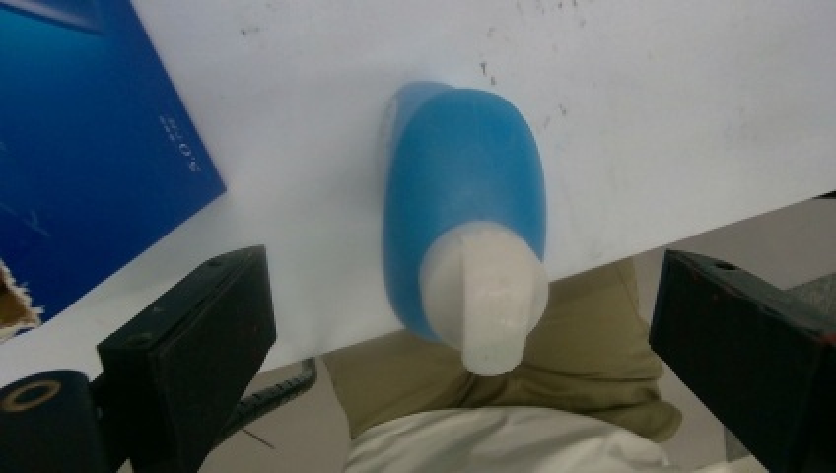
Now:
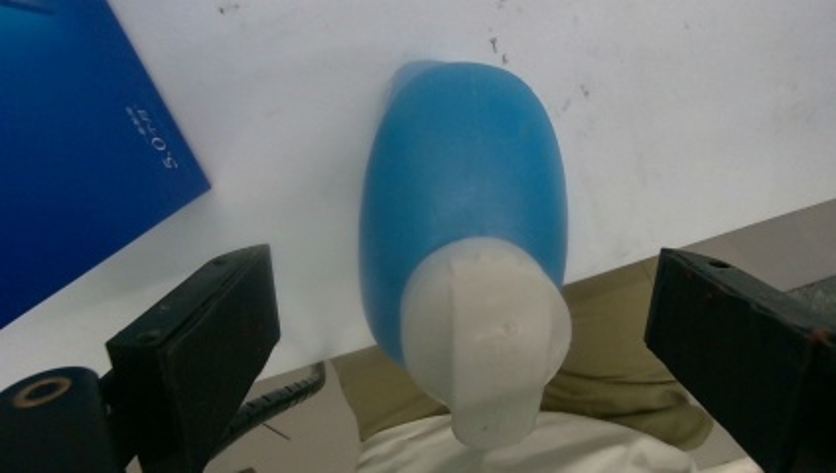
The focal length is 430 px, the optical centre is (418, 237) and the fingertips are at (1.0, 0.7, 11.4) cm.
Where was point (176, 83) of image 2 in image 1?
[198, 96]
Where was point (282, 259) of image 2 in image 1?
[294, 257]
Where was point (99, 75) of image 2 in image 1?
[137, 87]
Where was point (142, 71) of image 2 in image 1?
[169, 83]
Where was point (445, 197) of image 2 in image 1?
[454, 191]
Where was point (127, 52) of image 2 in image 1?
[156, 66]
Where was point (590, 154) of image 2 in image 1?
[567, 165]
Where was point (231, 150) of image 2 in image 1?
[247, 157]
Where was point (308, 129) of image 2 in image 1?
[319, 138]
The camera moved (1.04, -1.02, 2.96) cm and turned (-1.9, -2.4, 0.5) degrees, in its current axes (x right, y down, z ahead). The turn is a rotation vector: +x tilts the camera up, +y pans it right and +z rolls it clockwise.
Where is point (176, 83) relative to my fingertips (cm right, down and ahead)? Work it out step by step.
Same point in image 1: (198, 96)
Lens distortion: small
Corrected for the turn = (198, 96) rotated by (1.9, 2.4, -0.5) degrees = (217, 85)
Parallax in x = 217 - 176 = 41 px
Pixels from centre = 217 - 418 = -201 px
Depth = (focal length × move right - pixels from centre × move ahead) / parallax = (430 × 1.04 - (-201) × 2.96) / 41 = (447.2 - (-594.96)) / 41 = 1042.16 / 41 = 25.4 cm
Right of the camera ≈ -14.5 cm
Down from the camera ≈ -9.2 cm
Offset = (right, down, depth) - fingertips = (-14.5, -9.2, 25.4) - (1.0, 0.7, 11.4) = (-15.5, -9.9, 14.0) cm
Between the fingers? no
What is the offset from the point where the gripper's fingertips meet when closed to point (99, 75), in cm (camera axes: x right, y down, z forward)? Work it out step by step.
Same point in image 1: (137, 87)
Lens distortion: small
Corrected for the turn = (137, 87) rotated by (1.9, 2.4, -0.5) degrees = (158, 77)
Parallax in x = 158 - 99 = 59 px
Pixels from centre = 158 - 418 = -260 px
Depth = (focal length × move right - pixels from centre × move ahead) / parallax = (430 × 1.04 - (-260) × 2.96) / 59 = (447.2 - (-769.6)) / 59 = 1216.8 / 59 = 20.6 cm
Right of the camera ≈ -15.5 cm
Down from the camera ≈ -7.9 cm
Offset = (right, down, depth) - fingertips = (-15.5, -7.9, 20.6) - (1.0, 0.7, 11.4) = (-16.5, -8.6, 9.2) cm
Between the fingers? no
